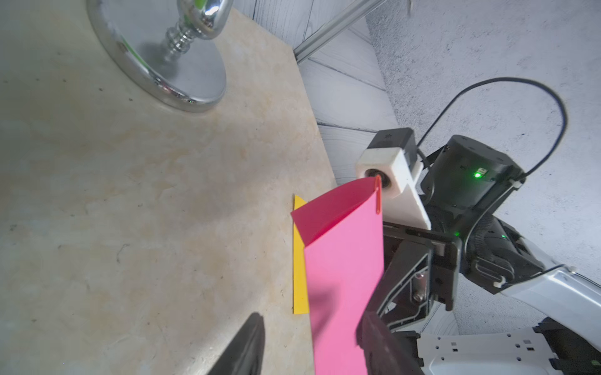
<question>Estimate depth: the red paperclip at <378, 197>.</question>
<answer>Estimated at 4.5 inches.</answer>
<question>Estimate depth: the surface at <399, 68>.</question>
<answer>Estimated at 23.2 inches.</answer>
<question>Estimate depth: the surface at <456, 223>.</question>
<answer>Estimated at 8.7 inches.</answer>
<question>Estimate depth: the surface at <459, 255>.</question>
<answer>Estimated at 6.3 inches.</answer>
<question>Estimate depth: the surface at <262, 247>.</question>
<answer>Estimated at 12.8 inches.</answer>
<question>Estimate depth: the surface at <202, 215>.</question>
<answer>Estimated at 9.9 inches.</answer>
